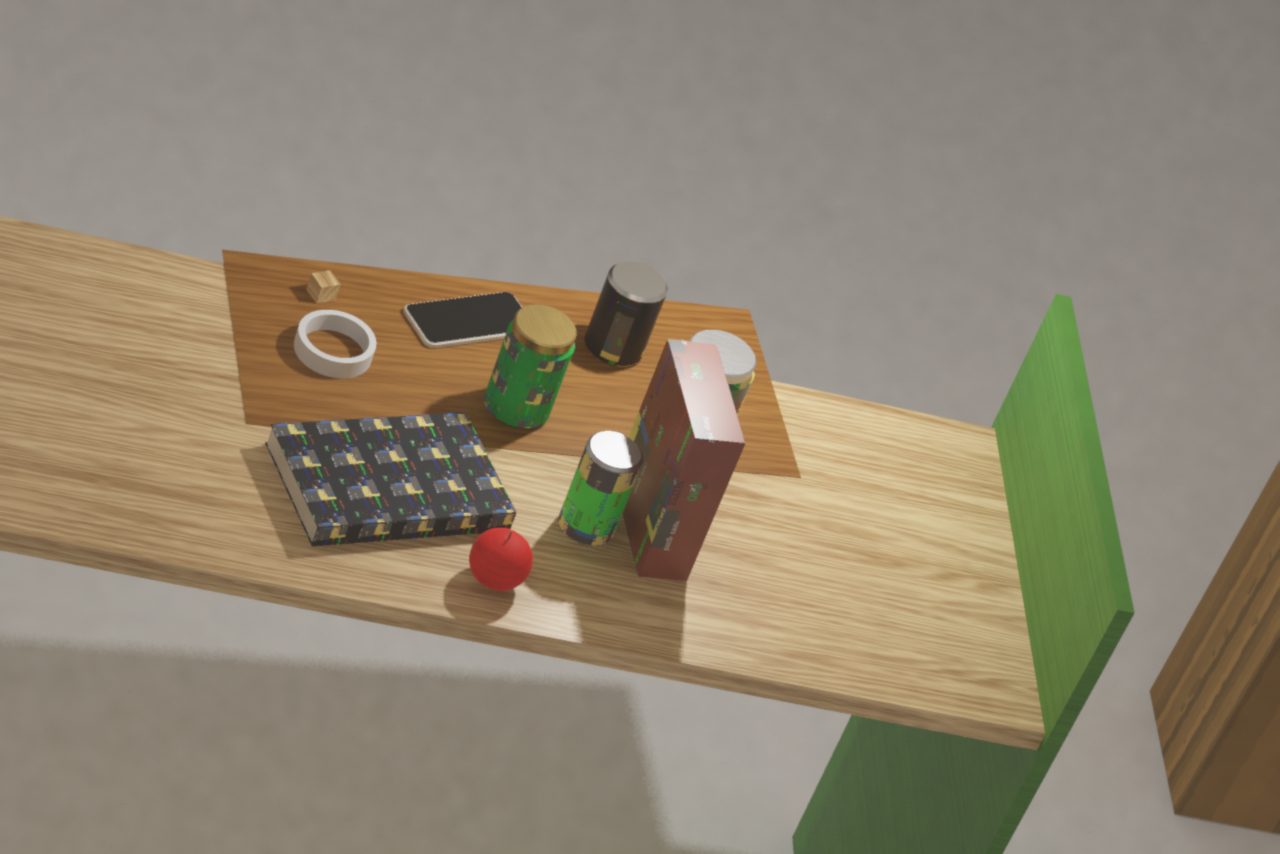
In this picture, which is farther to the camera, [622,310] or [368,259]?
[368,259]

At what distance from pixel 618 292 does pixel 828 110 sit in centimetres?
216.4

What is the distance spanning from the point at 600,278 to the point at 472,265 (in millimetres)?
219

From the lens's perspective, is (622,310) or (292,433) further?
(622,310)

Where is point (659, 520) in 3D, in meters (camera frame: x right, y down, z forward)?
(0.022, 0.103, 3.705)

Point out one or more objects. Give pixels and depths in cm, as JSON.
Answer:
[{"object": "can", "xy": [625, 313], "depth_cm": 396.5}]

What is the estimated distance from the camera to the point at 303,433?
372.2 centimetres

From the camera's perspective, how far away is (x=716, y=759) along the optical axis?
185.97 inches

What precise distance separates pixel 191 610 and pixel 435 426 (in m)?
0.960

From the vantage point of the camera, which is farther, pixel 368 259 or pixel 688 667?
pixel 368 259

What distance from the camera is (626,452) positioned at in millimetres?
3716

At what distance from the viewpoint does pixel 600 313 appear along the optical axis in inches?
157.08

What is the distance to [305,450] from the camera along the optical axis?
3702 mm

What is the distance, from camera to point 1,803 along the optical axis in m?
4.281

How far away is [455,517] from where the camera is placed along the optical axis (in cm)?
369.5

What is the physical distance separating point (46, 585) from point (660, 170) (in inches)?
62.24

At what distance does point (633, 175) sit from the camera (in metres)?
5.719

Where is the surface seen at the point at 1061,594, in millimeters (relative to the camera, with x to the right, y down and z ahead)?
(477, 190, 3801)
